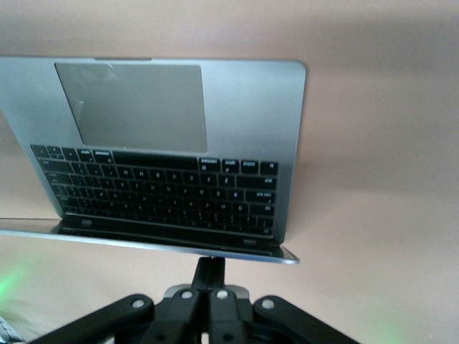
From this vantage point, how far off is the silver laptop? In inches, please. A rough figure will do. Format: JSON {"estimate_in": 11}
